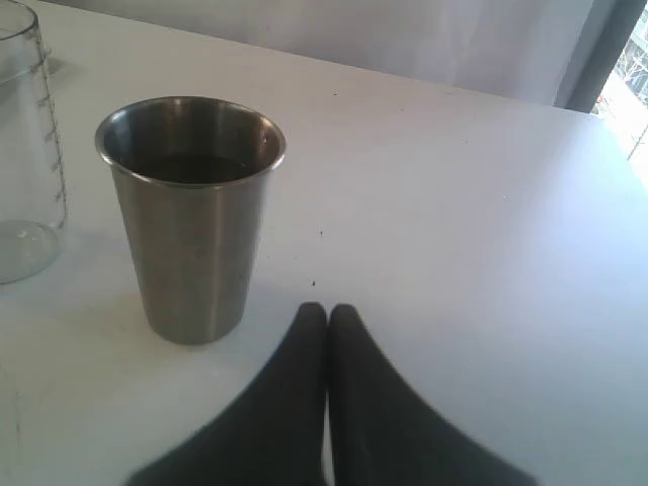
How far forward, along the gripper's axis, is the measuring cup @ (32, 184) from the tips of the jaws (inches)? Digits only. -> 7.1
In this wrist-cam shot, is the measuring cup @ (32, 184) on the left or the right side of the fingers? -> left
